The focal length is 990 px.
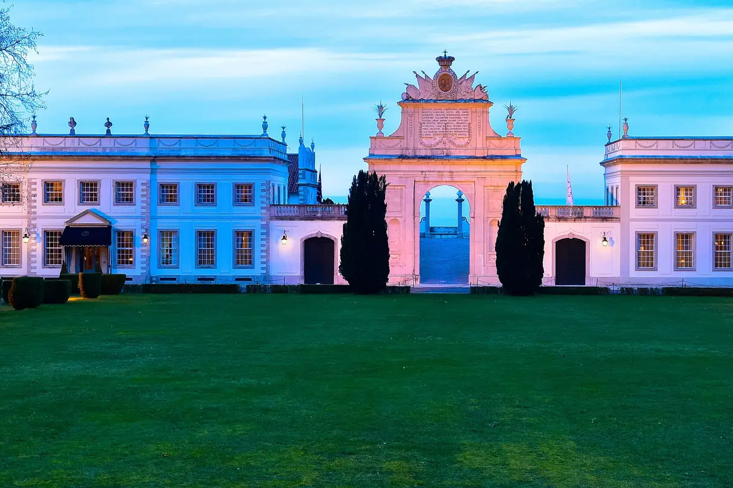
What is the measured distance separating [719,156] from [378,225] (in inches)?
765

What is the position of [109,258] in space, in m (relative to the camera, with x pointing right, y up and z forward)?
(-13.62, -0.76, 53.88)

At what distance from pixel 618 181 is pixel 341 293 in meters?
17.1

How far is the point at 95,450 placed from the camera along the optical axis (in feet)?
34.7

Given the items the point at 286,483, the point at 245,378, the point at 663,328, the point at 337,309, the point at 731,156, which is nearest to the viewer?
the point at 286,483

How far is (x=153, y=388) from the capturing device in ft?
48.6

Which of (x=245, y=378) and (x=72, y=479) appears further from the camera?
(x=245, y=378)

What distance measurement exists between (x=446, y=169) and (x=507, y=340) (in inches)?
1209

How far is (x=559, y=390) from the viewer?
47.6 ft

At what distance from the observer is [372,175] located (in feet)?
155

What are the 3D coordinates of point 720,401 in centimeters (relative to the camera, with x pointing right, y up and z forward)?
(488, -218, 1342)

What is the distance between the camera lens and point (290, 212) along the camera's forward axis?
53770mm

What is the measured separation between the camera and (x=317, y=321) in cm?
2795

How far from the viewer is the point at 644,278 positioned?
52.0 meters

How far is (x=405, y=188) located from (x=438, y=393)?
38.9 metres

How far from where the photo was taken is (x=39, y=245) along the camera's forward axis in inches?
2123

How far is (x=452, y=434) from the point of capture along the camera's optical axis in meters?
11.3

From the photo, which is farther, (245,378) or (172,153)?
(172,153)

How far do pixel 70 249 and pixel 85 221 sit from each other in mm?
1748

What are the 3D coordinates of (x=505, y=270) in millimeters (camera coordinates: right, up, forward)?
(6362, -1201, 44982)

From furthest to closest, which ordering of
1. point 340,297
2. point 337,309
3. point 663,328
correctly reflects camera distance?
point 340,297, point 337,309, point 663,328

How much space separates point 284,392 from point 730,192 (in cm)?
4301

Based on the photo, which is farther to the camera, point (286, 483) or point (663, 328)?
point (663, 328)
